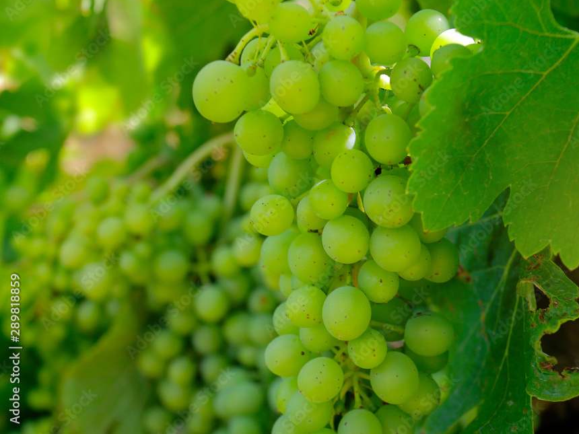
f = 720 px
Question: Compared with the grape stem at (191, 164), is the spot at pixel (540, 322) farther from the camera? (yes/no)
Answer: No

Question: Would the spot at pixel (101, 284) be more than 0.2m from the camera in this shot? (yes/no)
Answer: Yes

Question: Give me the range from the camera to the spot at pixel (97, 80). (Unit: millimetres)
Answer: I'd estimate 359mm.

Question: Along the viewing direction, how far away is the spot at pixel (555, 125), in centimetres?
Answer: 15.0cm, roughly.

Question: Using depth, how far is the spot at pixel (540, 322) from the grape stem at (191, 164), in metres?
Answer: Around 0.159m, point to point.

